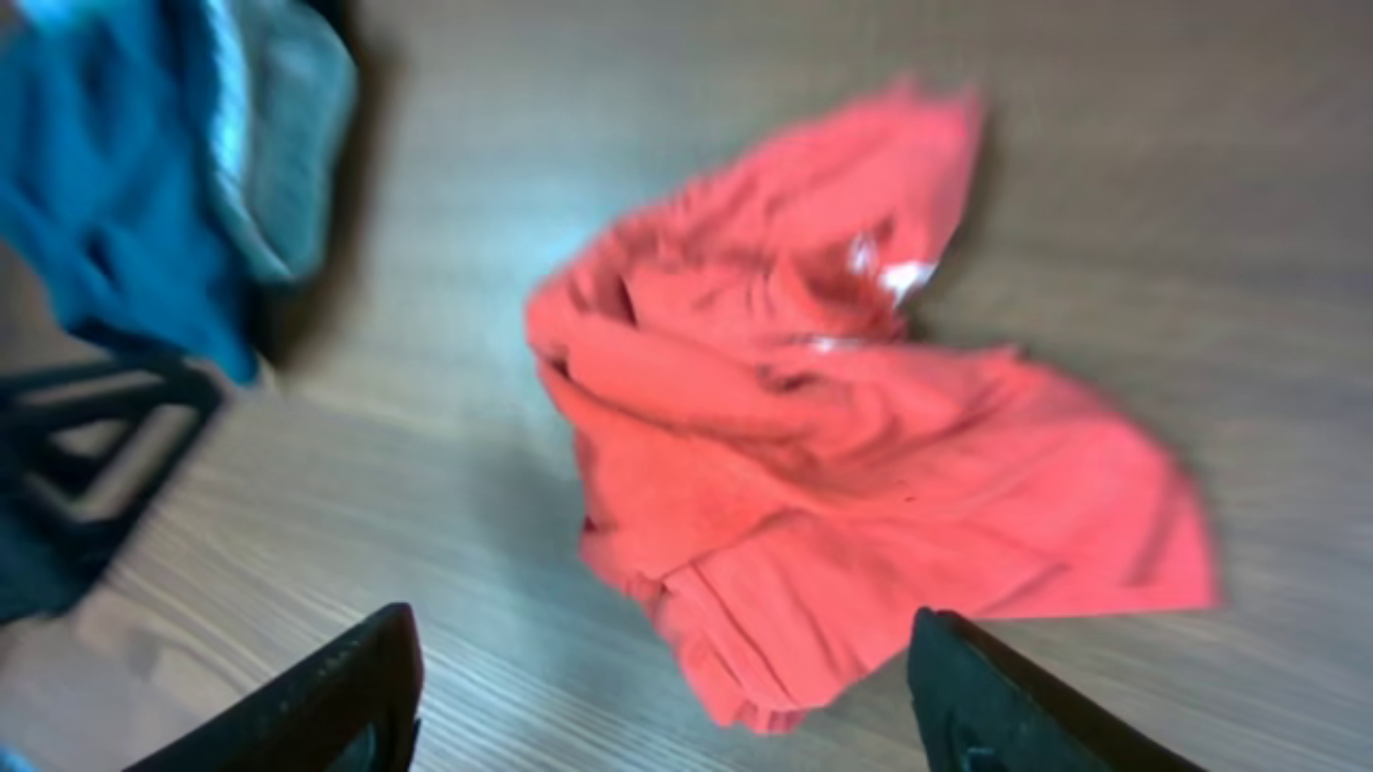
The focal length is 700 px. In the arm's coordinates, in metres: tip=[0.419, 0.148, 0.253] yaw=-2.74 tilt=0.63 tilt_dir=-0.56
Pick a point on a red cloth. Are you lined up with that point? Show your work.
Red cloth: at (846, 474)
Where the gripper would land if lowered straight down: (880, 501)
Offset right in the image ≈ -0.014 m
Offset up in the image ≈ 0.011 m
Image right, in the arm's axes = (cos(yaw), sin(yaw)) = (cos(-2.74), sin(-2.74)) = (-0.920, -0.391)
Image up, in the arm's axes = (-sin(yaw), cos(yaw)) = (0.391, -0.920)
Move = offset right × image right + offset up × image up = -0.014 × (-0.920, -0.391) + 0.011 × (0.391, -0.920) = (0.017, -0.005) m
Goal = tip + move = (0.419, 0.148) + (0.017, -0.005) = (0.436, 0.143) m
Length of the move = √(0.017² + (-0.005)²) = 0.018 m
Lined up (within 0.02 m)? 0.018 < 0.02, so yes
